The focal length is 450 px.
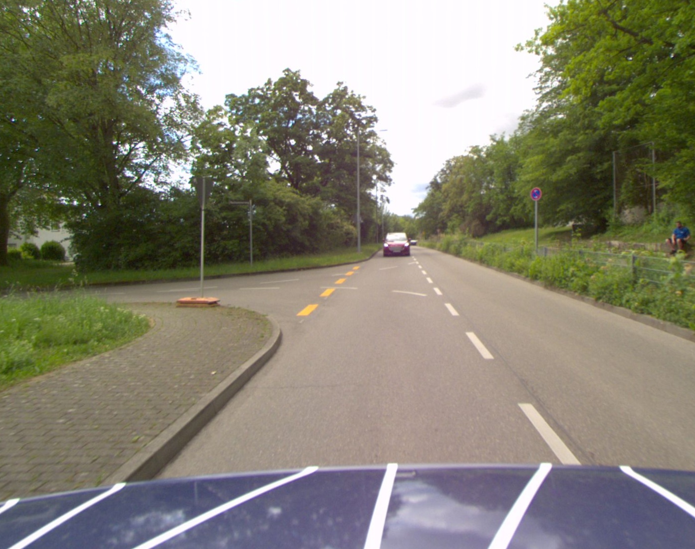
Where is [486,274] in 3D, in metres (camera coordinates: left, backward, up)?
(-5.30, -16.81, -0.01)

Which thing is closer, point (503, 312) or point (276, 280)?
point (503, 312)

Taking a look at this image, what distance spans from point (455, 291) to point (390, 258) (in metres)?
16.5

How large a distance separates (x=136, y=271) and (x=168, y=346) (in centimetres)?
1815

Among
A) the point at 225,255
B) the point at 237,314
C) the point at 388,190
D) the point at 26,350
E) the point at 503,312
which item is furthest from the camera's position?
the point at 388,190

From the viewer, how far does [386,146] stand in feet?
169

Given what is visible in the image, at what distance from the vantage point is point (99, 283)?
20.3 m

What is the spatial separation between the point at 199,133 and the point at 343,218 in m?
21.0

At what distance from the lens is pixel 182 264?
22580 mm

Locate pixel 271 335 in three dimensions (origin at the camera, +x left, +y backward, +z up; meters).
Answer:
(1.22, -7.83, -0.99)

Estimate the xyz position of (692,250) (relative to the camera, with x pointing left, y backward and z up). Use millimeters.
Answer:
(-12745, -15497, 858)

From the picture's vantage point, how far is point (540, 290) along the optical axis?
11786 mm

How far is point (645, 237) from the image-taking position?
767 inches

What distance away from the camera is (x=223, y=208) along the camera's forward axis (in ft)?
75.7

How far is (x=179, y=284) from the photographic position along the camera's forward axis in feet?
64.9

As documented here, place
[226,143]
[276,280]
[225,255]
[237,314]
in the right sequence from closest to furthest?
[237,314]
[276,280]
[225,255]
[226,143]

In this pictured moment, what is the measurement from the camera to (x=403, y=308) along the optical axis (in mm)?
10418

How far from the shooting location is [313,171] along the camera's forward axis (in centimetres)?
3331

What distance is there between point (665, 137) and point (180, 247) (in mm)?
19822

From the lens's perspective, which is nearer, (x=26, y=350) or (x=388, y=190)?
(x=26, y=350)

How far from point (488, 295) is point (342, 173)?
22942 millimetres

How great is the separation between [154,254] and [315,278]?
30.5ft

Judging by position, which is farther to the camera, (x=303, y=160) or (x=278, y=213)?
(x=303, y=160)
